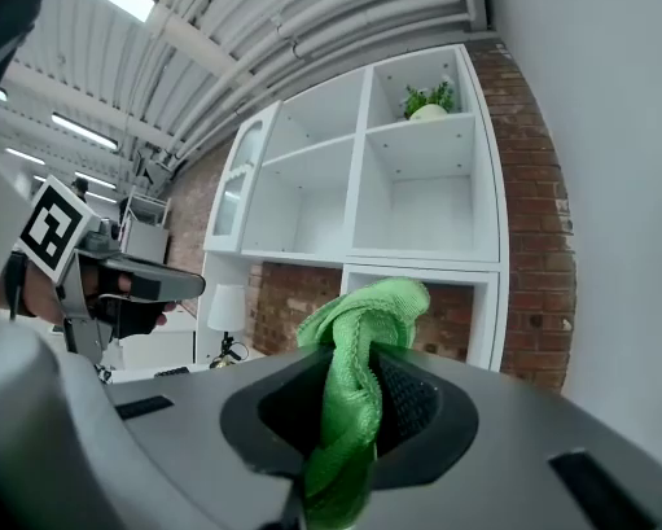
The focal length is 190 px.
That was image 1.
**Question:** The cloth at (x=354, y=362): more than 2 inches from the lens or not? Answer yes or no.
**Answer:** yes

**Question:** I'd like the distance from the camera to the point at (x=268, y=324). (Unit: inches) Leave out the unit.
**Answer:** 37.6

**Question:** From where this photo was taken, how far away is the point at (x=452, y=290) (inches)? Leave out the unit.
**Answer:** 20.5

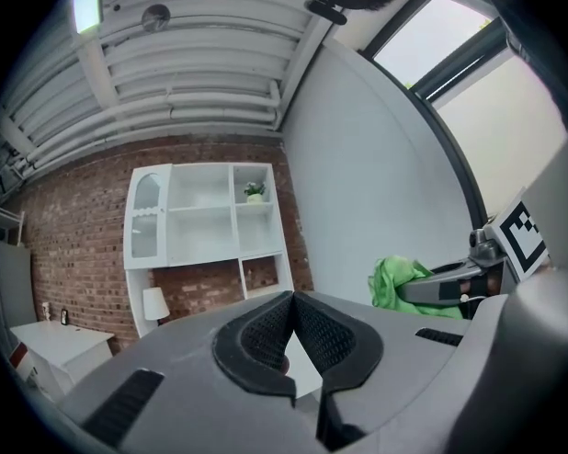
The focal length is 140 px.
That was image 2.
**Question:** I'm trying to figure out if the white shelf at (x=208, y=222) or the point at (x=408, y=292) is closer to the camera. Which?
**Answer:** point at (x=408, y=292)

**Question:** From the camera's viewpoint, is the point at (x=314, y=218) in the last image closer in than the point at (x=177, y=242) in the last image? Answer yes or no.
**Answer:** no

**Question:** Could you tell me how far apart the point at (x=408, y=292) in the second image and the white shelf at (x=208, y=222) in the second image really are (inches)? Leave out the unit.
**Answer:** 43.9

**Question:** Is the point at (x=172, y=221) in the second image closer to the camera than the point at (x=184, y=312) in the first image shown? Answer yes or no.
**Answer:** yes

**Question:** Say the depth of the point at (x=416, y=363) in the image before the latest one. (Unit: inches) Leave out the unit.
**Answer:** 3.0

